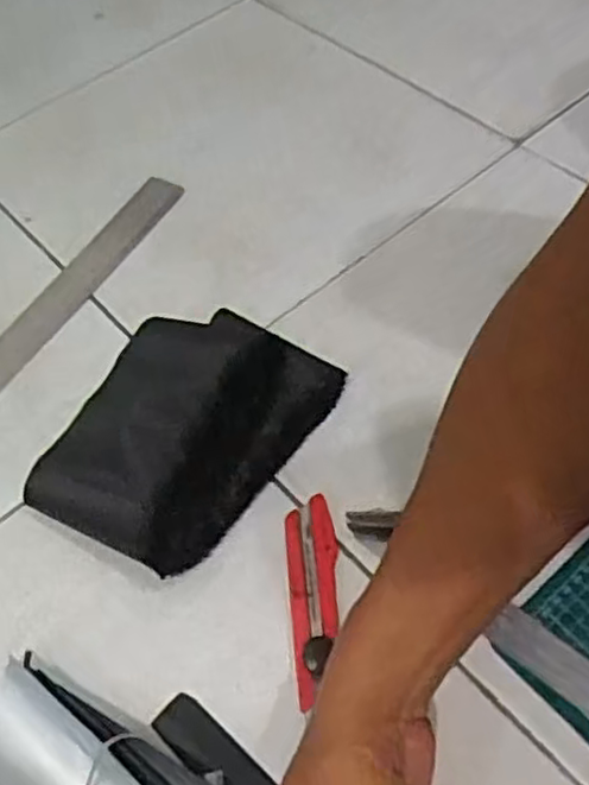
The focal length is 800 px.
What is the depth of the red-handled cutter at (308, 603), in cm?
49.8
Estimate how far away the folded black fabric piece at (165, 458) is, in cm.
56.1
